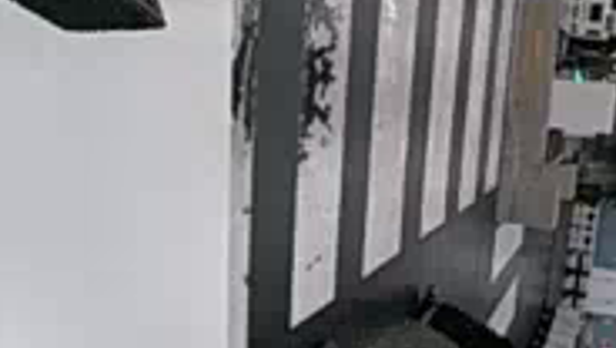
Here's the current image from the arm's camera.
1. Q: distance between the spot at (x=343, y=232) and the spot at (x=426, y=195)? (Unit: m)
1.3 m
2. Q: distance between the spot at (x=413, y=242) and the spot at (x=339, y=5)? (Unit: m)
1.7 m
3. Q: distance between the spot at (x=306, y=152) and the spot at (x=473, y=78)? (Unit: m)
2.6 m
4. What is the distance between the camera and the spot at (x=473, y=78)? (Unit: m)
5.0 m
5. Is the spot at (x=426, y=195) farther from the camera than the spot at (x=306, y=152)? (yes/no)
Yes
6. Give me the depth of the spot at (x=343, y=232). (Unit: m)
3.1 m
